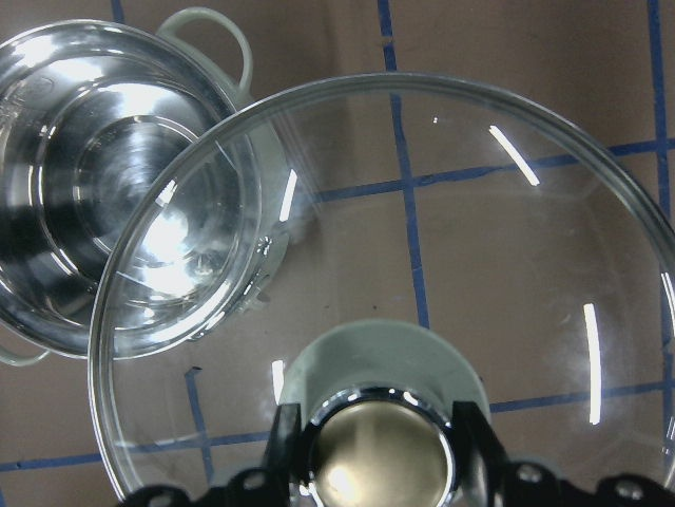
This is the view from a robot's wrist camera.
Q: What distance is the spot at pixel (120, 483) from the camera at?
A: Depth: 8.0 inches.
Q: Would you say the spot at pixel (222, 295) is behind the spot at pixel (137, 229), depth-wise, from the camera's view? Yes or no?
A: yes
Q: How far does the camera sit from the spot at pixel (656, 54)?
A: Depth: 17.0 inches.
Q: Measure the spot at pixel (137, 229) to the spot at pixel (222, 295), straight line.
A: The distance is about 6.2 inches.
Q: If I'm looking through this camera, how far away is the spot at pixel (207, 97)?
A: Estimated at 13.2 inches.
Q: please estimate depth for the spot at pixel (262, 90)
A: I'd say 17.7 inches.
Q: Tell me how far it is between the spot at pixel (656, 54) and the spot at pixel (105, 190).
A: approx 19.9 inches
